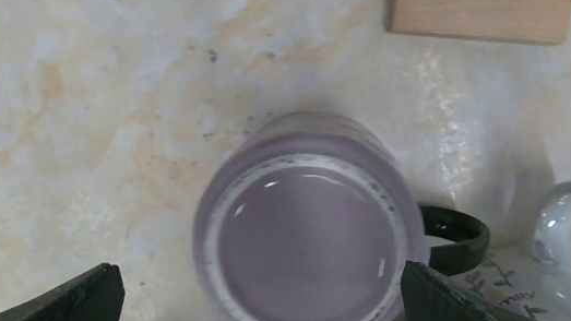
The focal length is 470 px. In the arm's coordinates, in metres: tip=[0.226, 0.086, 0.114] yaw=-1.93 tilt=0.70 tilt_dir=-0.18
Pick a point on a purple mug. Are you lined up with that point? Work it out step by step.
Purple mug: at (301, 236)
Spot straight below the gripper: (268, 256)
Offset right in the picture ≈ 0.012 m
Offset up in the picture ≈ 0.008 m
Picture right, in the arm's axes = (cos(yaw), sin(yaw)) = (cos(-1.93), sin(-1.93)) = (-0.352, -0.936)
Picture up, in the arm's axes = (-sin(yaw), cos(yaw)) = (0.936, -0.352)
Move = offset right × picture right + offset up × picture up = 0.012 × (-0.352, -0.936) + 0.008 × (0.936, -0.352) = (0.003, -0.014) m
Target = tip + move = (0.226, 0.086) + (0.003, -0.014) = (0.229, 0.072) m
Length of the move = √(0.003² + (-0.014)²) = 0.014 m
Lined up (within 0.02 m)? 0.014 < 0.02, so yes
